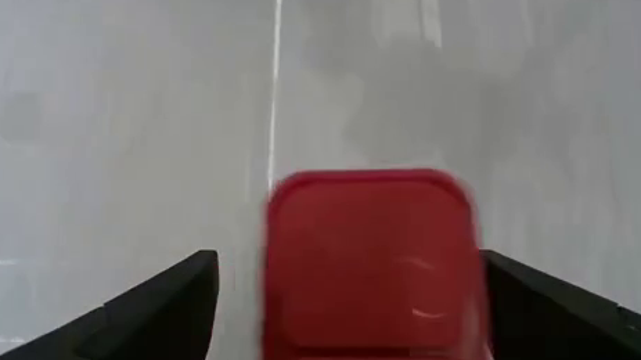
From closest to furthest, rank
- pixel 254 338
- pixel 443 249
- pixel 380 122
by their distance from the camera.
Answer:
pixel 443 249 < pixel 254 338 < pixel 380 122

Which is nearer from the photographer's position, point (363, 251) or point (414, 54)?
point (363, 251)

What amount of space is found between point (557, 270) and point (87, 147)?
197 millimetres

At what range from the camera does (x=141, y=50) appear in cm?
20.5

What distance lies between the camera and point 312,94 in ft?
0.64

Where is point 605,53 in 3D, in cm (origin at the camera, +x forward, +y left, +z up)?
(19.5, -12.2, 5.4)

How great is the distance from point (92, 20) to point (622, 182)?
0.24 metres

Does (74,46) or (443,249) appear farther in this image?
(74,46)

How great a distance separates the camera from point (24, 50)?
0.683 feet

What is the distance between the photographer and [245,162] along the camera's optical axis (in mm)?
186

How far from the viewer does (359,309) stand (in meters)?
0.09

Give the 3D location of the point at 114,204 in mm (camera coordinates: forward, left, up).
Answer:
(183, 86, -10)

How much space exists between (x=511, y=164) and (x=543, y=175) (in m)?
0.01

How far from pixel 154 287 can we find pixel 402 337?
0.05m

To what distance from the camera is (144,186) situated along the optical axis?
0.18m

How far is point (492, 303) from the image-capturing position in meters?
0.10

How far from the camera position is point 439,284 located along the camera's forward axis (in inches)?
3.41
